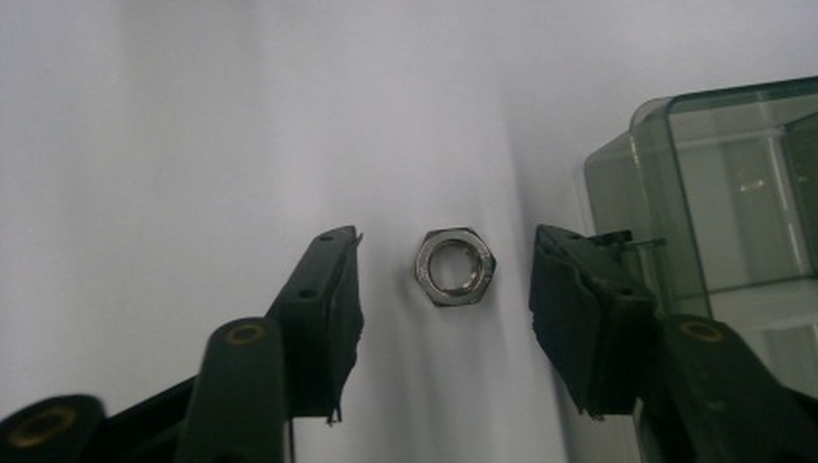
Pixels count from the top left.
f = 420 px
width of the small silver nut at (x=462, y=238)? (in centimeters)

2.2cm

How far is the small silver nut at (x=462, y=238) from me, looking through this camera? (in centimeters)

11.6cm

